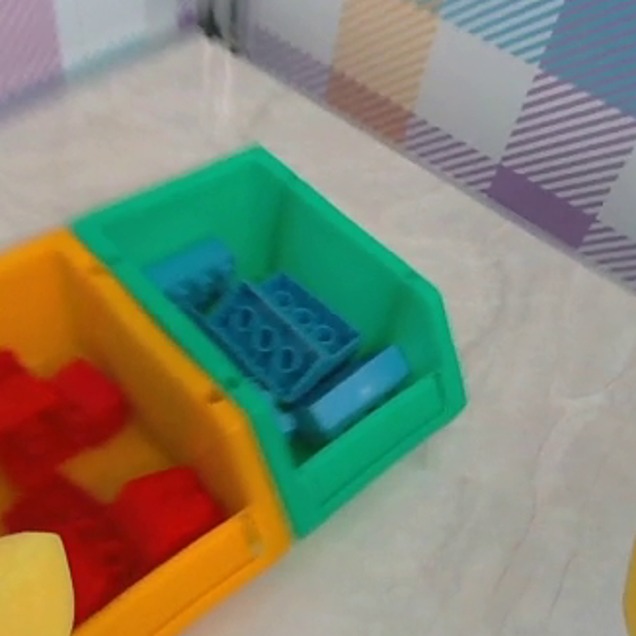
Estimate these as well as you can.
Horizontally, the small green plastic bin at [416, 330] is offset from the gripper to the right.
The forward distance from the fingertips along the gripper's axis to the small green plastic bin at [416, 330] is 0.274 metres.
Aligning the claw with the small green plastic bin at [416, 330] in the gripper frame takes 0.038 metres to the right and 0.120 metres down.
